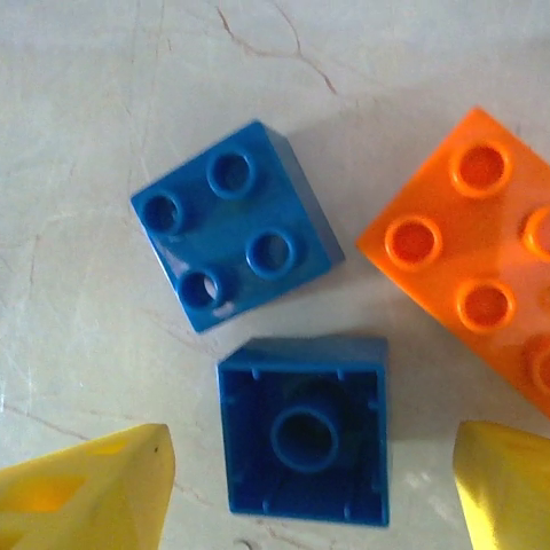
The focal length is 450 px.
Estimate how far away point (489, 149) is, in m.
0.072
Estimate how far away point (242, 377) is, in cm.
9.1
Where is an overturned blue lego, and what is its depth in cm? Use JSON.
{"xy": [307, 430], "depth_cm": 9.3}
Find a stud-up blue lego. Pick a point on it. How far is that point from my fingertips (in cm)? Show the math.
Where the fingertips would meet: pixel (312, 446), depth: about 9.3 cm
Stud-up blue lego: pixel (236, 224), depth: about 8.5 cm
Ahead = object depth - fingertip depth = 8.5 - 9.3 = -0.8 cm
Right of the fingertips: about -1.4 cm
Down from the fingertips: about -4.5 cm
Total distance = sqrt(ahead^2 + right^2 + down^2) = sqrt((-0.8)^2 + (-1.4)^2 + (-4.5)^2) = 4.8 cm
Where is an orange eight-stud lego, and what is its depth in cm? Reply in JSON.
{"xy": [534, 292], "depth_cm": 7.4}
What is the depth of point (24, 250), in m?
0.121
